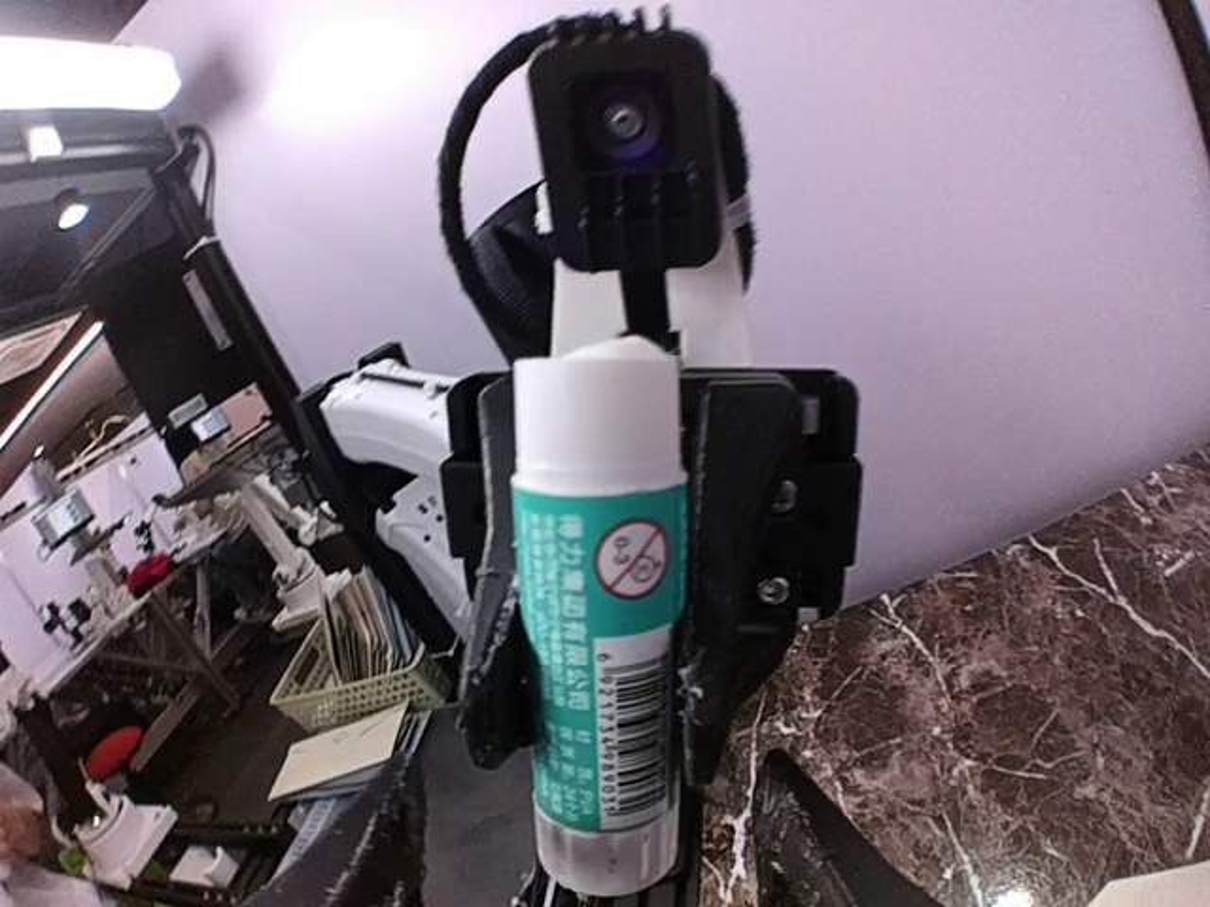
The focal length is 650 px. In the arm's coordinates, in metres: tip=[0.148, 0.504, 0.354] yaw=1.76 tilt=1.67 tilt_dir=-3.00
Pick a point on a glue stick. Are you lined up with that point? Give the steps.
Glue stick: pixel (598, 482)
Where the gripper would land, going straight down: (590, 783)
Offset right in the picture ≈ 0.023 m
Offset up in the picture ≈ 0.001 m
Picture right, in the arm's axes = (cos(yaw), sin(yaw)) = (cos(1.76), sin(1.76)) = (-0.188, 0.982)
Picture up, in the arm's axes = (-sin(yaw), cos(yaw)) = (-0.982, -0.188)
Move = offset right · picture right + offset up · picture up = 0.023 · (-0.188, 0.982) + 0.001 · (-0.982, -0.188) = (-0.005, 0.022) m
Target = tip + move = (0.148, 0.504) + (-0.005, 0.022) = (0.143, 0.526) m
Distance to move = √((-0.005)² + 0.022²) = 0.023 m
Lined up (within 0.02 m)? 0.023 ≥ 0.02, so no
